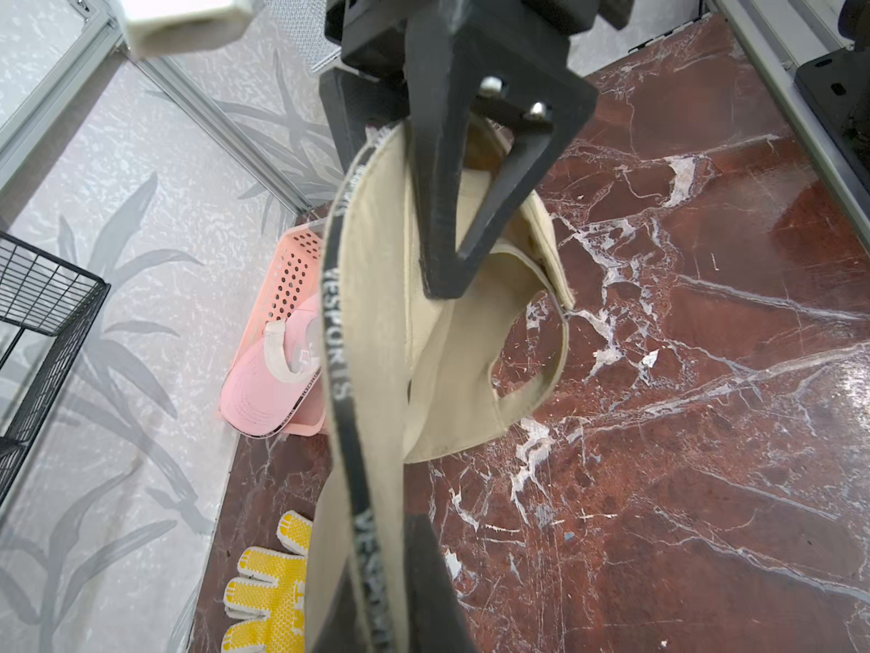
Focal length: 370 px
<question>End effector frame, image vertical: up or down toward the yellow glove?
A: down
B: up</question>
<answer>A</answer>
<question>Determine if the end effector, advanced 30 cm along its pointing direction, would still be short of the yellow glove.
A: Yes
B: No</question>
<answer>B</answer>
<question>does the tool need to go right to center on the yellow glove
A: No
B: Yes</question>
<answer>A</answer>
